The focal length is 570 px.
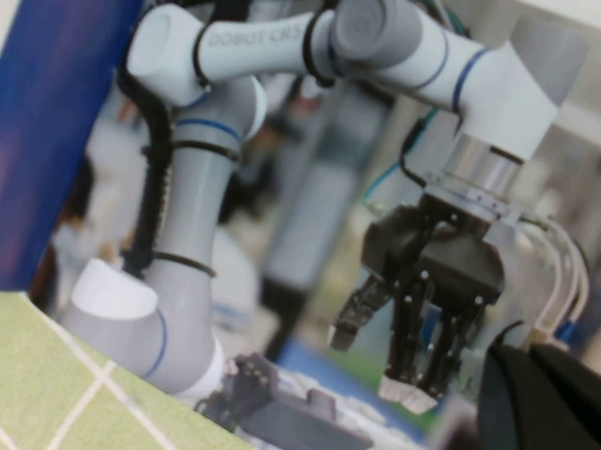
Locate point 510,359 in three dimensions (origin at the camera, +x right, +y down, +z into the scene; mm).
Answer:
(40, 23, 108)

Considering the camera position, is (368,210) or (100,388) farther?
(100,388)

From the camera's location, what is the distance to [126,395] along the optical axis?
0.547 feet

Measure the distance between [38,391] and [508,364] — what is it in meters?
0.141

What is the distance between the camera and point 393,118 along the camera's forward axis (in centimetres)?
13.9

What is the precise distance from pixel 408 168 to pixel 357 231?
0.020 metres

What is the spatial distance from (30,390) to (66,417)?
15 millimetres

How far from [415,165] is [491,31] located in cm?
3.4

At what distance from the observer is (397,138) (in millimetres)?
139

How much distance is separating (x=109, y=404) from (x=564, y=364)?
0.125 meters

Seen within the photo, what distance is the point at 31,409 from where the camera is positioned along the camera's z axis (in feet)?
0.582

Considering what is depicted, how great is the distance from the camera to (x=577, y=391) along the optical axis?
0.096m

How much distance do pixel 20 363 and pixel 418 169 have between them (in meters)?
0.135

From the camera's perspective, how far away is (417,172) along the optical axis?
137 mm

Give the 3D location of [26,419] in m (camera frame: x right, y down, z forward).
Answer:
(-0.085, 0.057, 0.179)

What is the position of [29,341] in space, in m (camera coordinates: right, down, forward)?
(-0.083, 0.032, 0.178)

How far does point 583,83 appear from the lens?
124mm

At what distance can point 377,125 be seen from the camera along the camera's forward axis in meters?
0.141

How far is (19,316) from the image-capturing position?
179 mm
